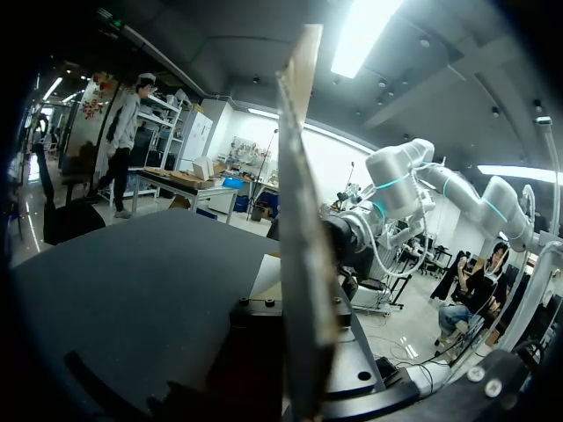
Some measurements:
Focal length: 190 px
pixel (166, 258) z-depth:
0.36 m.
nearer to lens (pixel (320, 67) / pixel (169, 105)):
Pixel (169, 105).
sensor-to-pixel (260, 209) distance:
3.77 m.
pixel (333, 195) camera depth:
4.62 m.
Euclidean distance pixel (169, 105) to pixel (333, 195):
4.17 m.
